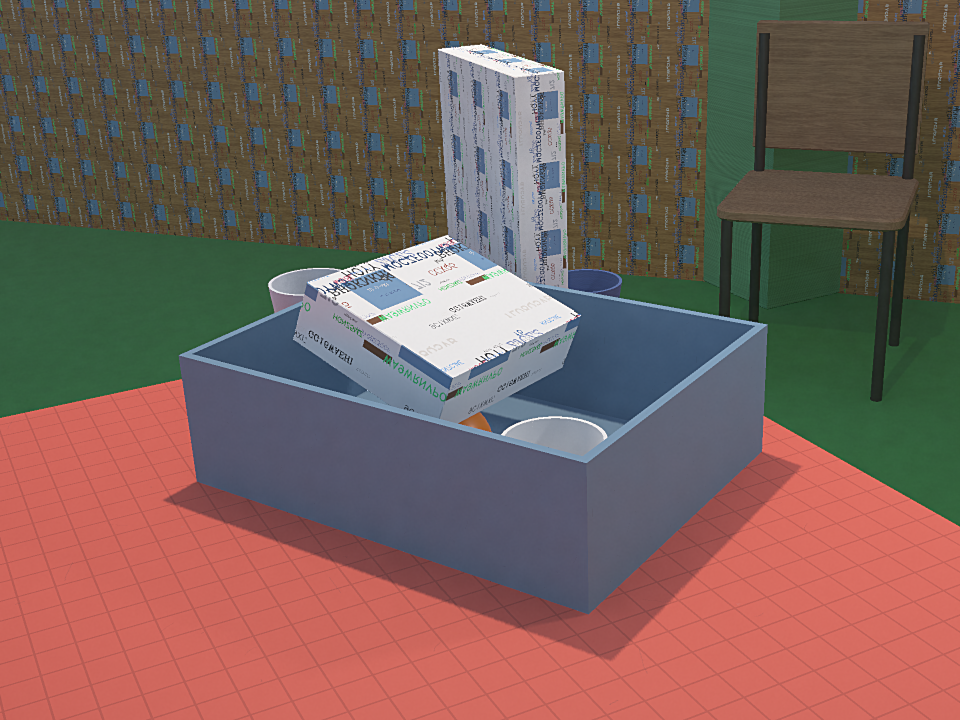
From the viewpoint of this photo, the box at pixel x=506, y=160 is 122 cm away.
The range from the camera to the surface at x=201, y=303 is 403 cm.
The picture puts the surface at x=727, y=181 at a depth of 379 cm.
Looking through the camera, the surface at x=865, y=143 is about 329 cm away.
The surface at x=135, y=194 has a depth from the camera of 476 cm.
